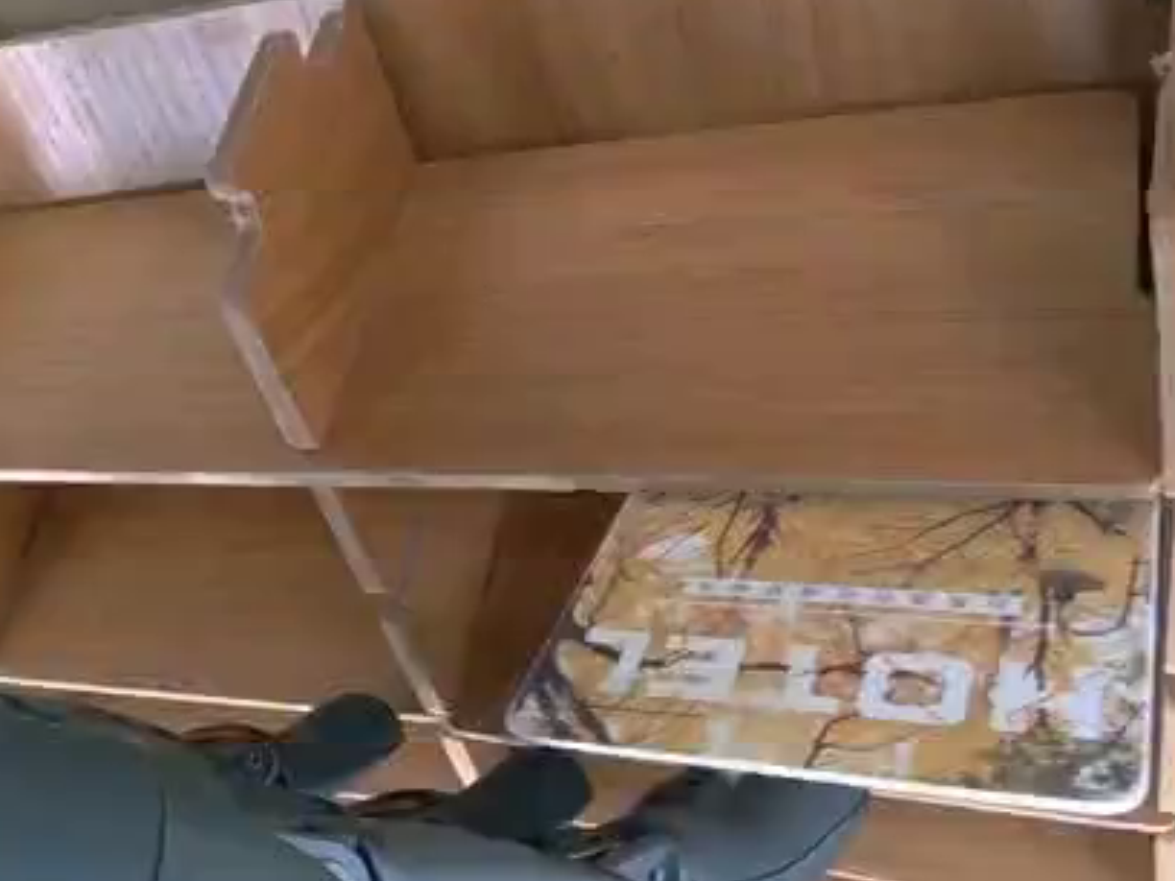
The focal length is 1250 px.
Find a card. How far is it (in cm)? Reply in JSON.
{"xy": [856, 643], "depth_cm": 10.9}
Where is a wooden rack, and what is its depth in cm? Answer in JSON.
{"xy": [715, 295], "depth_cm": 14.2}
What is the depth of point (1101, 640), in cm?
10.2
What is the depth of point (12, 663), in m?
0.223
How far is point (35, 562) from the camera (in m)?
0.233
